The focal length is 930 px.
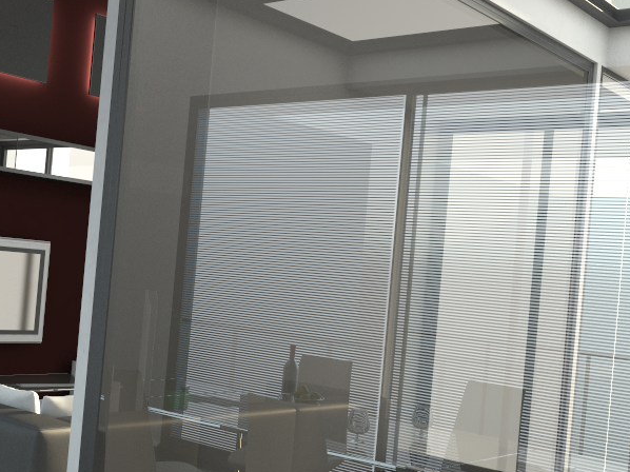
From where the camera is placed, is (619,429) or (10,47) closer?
(619,429)

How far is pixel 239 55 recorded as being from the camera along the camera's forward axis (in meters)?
2.31

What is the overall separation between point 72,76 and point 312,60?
590cm

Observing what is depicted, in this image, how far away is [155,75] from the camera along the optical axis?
2496 millimetres

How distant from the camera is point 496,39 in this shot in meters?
1.87

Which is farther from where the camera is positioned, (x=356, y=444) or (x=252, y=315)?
(x=252, y=315)

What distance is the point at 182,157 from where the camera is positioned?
7.89 ft

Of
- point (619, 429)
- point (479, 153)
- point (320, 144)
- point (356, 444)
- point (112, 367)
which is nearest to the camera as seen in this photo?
point (619, 429)

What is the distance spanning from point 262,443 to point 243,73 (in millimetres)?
891

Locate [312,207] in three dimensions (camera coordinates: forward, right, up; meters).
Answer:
(2.12, -0.01, 0.07)

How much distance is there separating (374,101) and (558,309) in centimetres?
61

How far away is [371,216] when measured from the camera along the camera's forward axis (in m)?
2.02

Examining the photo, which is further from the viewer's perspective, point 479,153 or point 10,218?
point 10,218

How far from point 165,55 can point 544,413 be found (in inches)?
53.8

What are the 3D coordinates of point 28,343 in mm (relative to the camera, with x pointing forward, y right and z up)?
(7408, -2301, -868)

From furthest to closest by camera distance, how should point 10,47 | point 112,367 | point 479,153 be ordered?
point 10,47 > point 112,367 > point 479,153

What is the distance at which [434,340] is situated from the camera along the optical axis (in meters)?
1.89

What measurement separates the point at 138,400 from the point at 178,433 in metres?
0.17

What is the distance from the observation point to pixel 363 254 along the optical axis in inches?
79.6

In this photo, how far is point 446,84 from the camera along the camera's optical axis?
6.34 ft

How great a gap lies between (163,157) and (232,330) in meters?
0.52

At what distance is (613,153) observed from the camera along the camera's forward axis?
170 centimetres

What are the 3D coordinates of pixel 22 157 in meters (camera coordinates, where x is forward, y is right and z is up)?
(6.96, -2.20, 0.59)
